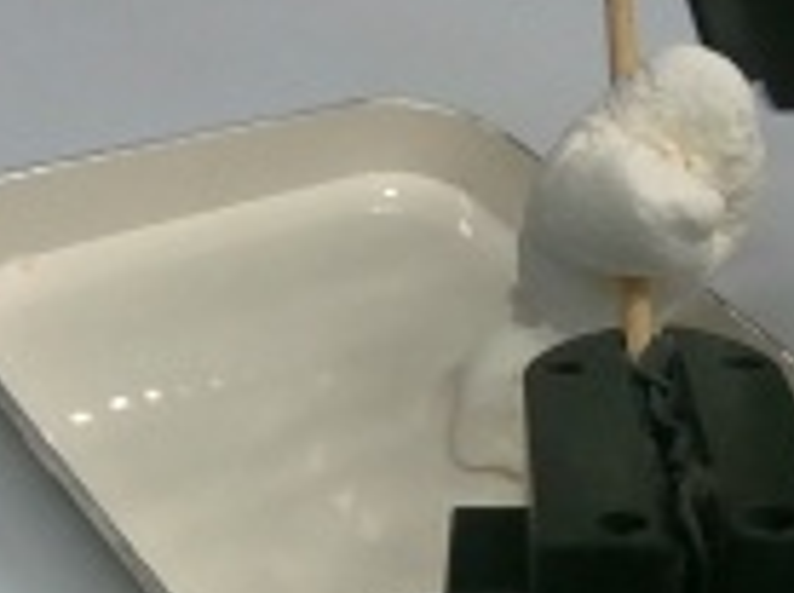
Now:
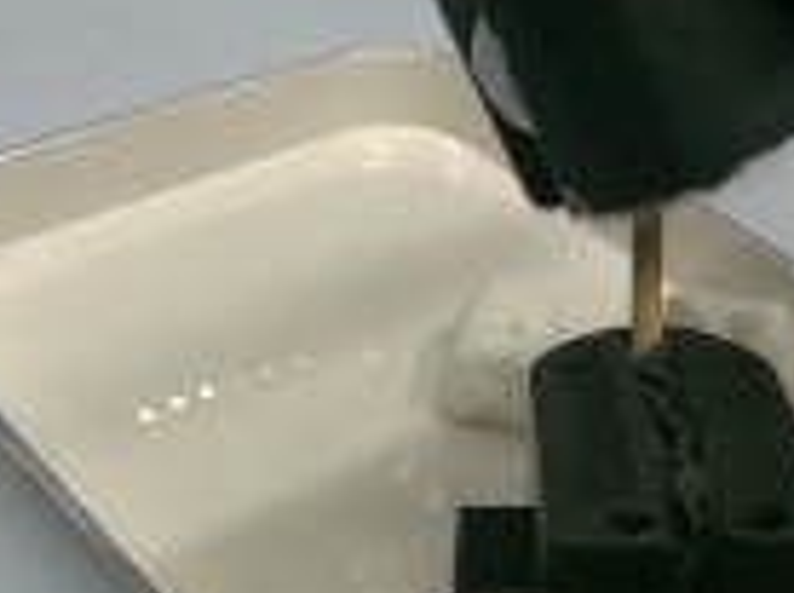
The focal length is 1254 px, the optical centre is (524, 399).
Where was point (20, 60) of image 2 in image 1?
[50, 71]
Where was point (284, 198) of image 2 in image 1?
[304, 232]
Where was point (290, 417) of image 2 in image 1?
[305, 446]
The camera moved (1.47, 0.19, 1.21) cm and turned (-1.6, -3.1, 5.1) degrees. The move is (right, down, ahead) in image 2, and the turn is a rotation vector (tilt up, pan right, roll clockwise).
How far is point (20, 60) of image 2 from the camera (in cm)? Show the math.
In image 1: (50, 71)
Lens distortion: small
Without the rotation = (50, 71) rotated by (1.6, 3.1, -5.1) degrees = (95, 80)
Disparity in x = 95 - 20 = 75 px
Pixels from centre = 95 - 524 = -429 px
Depth = (focal length * move right - pixels from centre * move ahead) / disparity = (1254 * 1.47 - (-429) * 1.21) / 75 = (1843.38 - (-519.09)) / 75 = 2362.47 / 75 = 31.5 cm
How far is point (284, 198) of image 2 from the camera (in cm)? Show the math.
In image 1: (304, 232)
Lens distortion: small
Without the rotation = (304, 232) rotated by (1.6, 3.1, -5.1) degrees = (357, 215)
Disparity in x = 357 - 284 = 73 px
Pixels from centre = 357 - 524 = -167 px
Depth = (focal length * move right - pixels from centre * move ahead) / disparity = (1254 * 1.47 - (-167) * 1.21) / 73 = (1843.38 - (-202.07)) / 73 = 2045.45 / 73 = 28.0 cm
